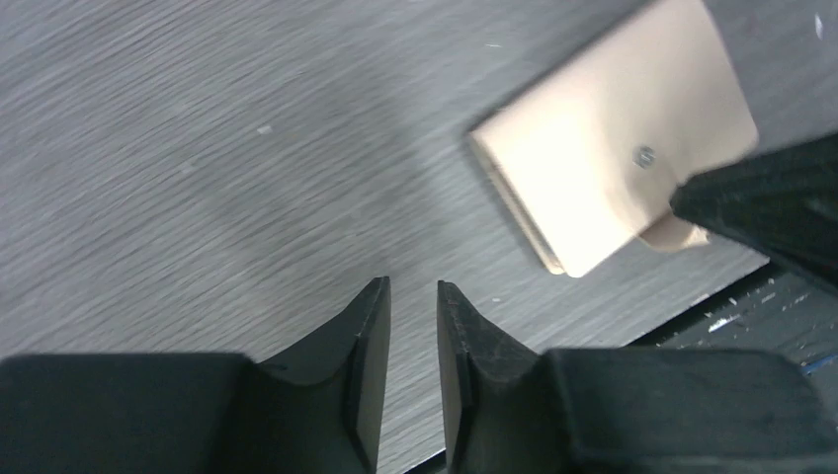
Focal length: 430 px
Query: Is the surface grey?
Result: Yes, it's grey.
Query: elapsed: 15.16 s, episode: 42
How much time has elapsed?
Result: 15.16 s
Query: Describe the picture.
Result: A robot gripper's dark jaws are above a grey, wood-grained surface, with a beige, flat folded item with a small round snap and another dark object at the right.
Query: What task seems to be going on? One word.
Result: Grasping
Query: How far do the arm's fingertips sit from the spot at <613, 168>? No need to be exact.
Result: The gap is 0.10 meters.
